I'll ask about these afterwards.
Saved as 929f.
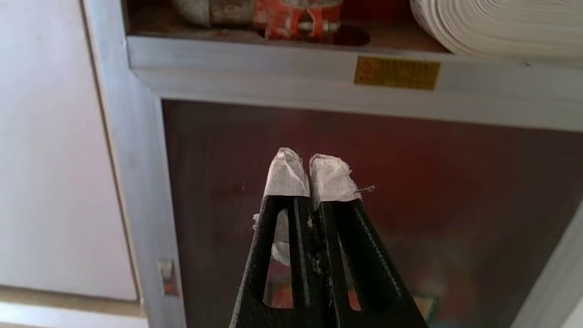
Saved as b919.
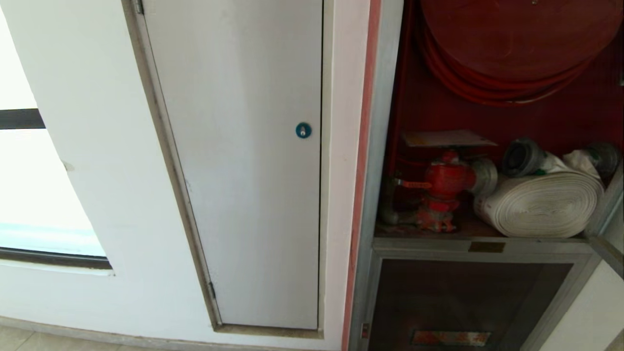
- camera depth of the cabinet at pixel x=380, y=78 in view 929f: 0.525 metres
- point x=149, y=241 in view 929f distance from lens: 0.700 metres
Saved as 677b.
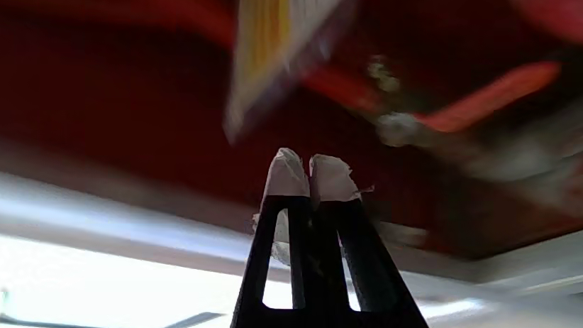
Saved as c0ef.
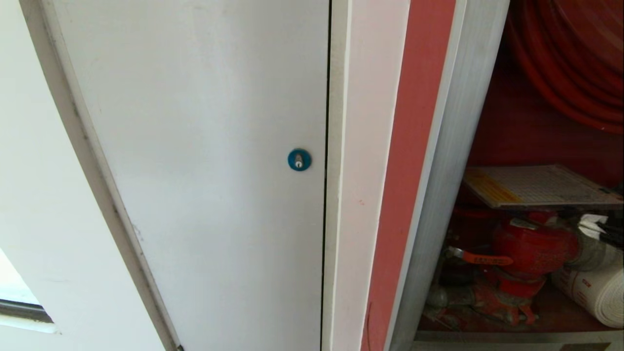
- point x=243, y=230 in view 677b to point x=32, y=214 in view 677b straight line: 0.117 metres
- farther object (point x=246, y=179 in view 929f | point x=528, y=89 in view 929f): point x=246, y=179 in view 929f
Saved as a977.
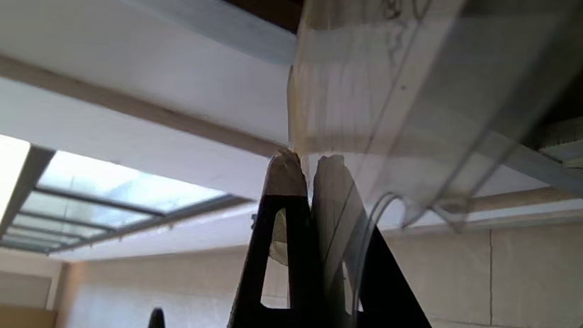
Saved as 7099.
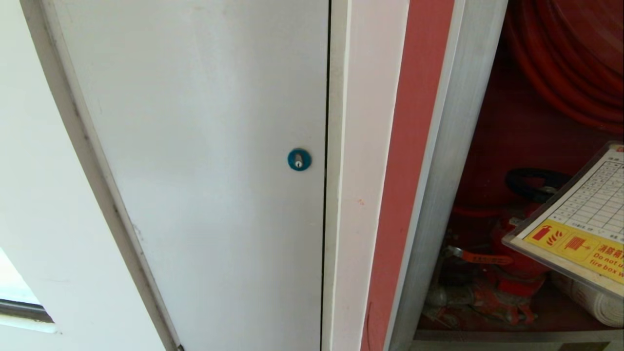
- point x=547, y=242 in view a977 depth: 1.332 metres
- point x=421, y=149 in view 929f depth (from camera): 0.576 metres
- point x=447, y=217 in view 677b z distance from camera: 0.391 metres
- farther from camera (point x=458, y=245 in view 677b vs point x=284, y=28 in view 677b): point x=458, y=245 in view 677b
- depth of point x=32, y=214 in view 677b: 0.224 metres
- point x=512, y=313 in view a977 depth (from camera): 1.363 metres
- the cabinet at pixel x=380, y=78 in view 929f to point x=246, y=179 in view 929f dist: 0.222 metres
